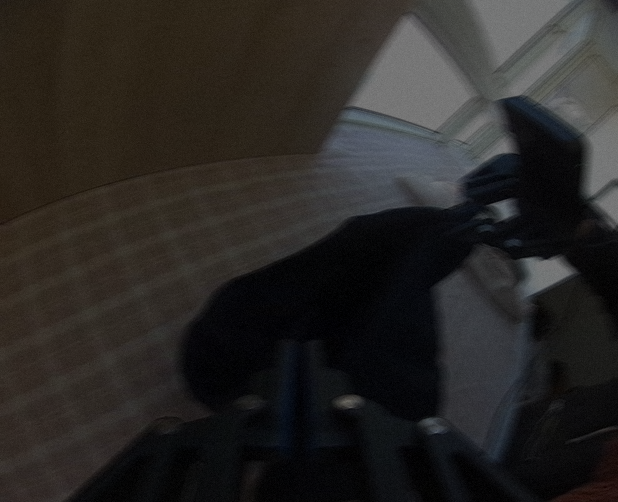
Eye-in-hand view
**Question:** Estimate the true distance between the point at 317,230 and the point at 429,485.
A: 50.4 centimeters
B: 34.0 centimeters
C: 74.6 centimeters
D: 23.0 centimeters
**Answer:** B: 34.0 centimeters

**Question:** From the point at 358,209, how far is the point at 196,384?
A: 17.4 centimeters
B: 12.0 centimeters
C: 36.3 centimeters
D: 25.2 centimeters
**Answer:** C: 36.3 centimeters

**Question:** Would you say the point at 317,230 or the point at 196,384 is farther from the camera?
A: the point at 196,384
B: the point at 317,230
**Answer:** B: the point at 317,230

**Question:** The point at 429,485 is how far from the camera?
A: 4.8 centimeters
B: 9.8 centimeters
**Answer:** A: 4.8 centimeters

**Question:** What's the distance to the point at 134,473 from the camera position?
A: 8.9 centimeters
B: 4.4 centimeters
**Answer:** B: 4.4 centimeters

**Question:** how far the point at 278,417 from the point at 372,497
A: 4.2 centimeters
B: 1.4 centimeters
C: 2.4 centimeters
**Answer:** A: 4.2 centimeters

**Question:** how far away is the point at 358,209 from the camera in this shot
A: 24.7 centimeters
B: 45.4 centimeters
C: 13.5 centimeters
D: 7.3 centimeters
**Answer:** B: 45.4 centimeters

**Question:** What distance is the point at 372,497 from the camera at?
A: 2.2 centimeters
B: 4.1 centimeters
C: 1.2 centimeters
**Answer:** B: 4.1 centimeters

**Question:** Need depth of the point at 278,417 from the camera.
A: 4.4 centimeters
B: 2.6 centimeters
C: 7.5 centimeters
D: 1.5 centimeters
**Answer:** C: 7.5 centimeters

